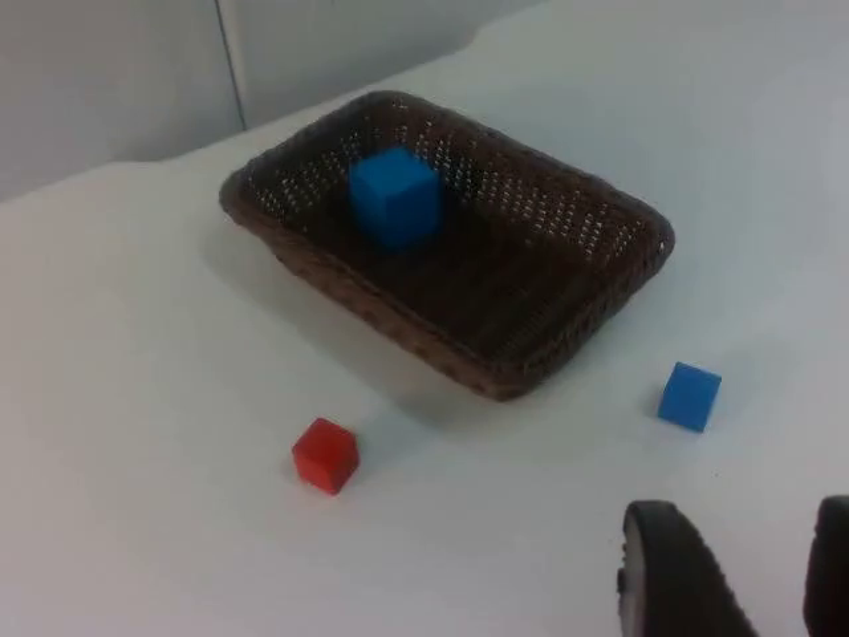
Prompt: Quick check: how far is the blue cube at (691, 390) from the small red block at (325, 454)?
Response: 229mm.

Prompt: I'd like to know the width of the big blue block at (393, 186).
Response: 70mm.

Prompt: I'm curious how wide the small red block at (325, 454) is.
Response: 37mm.

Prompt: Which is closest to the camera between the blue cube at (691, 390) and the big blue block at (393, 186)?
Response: The blue cube.

